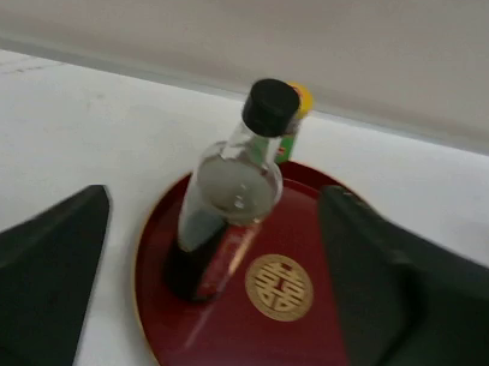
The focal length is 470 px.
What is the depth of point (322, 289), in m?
0.482
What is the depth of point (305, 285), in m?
0.480
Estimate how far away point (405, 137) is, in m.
0.681
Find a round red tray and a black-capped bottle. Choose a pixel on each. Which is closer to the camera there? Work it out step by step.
Round red tray: at (255, 357), depth: about 42.1 cm
Black-capped bottle: at (237, 183), depth: about 32.3 cm
Comparison: 32.3 < 42.1
Closer to the camera: black-capped bottle
